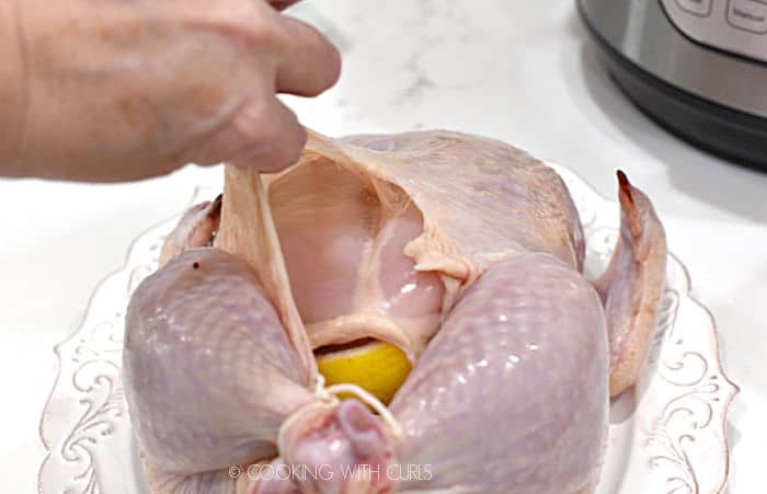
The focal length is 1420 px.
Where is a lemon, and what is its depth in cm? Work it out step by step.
Pixel: (366, 367)
Edge pixels: (317, 362), (409, 371)
Span in the image = sqrt((409 - 317)^2 + (371 - 362)^2) = 92 px
Actual span: about 4.5 cm
Distance = focal length * actual span / span in the image = 1420 * 4.5 / 92 = 69.5 cm
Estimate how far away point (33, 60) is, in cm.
53.8
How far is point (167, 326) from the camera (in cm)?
66.5
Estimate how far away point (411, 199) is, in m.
0.738
